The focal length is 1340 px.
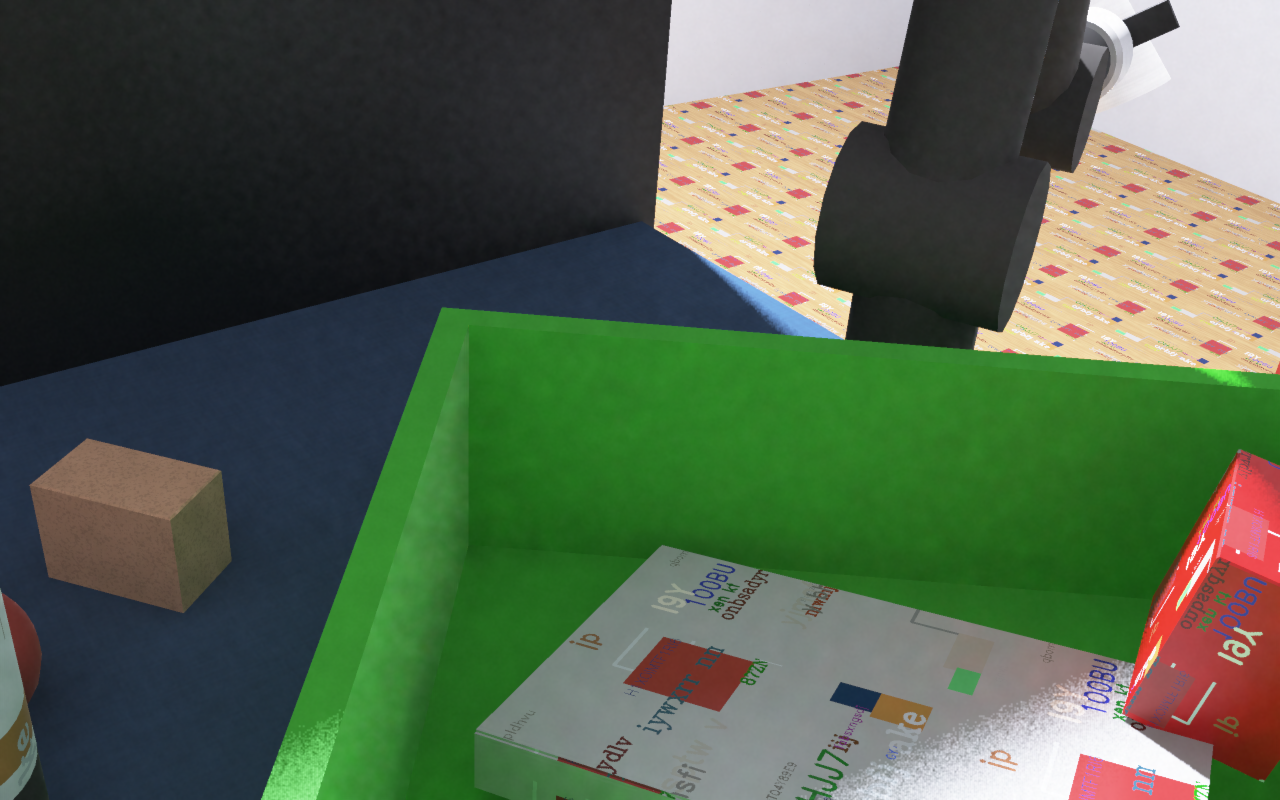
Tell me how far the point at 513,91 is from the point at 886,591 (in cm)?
41.0

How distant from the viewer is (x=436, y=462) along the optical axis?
0.506 meters

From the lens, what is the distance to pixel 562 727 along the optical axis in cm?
46.7

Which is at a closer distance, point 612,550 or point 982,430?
point 982,430

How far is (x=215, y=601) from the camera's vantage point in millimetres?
586

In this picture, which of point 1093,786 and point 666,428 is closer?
point 1093,786

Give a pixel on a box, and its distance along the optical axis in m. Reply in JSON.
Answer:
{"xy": [1220, 627], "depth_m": 0.453}

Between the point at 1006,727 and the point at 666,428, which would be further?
the point at 666,428

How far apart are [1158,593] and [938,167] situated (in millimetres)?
206

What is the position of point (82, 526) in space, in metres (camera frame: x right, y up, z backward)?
(-0.237, -0.054, -0.568)

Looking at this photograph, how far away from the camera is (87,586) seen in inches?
23.09

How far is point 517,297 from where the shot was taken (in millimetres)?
851

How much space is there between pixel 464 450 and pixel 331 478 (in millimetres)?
116

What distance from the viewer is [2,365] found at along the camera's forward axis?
71.7 cm

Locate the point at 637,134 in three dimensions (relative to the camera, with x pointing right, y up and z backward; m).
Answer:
(-0.002, 0.184, -0.925)

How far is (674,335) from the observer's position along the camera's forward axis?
571mm

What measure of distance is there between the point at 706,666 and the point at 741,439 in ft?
0.391

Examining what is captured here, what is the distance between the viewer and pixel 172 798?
0.492 meters
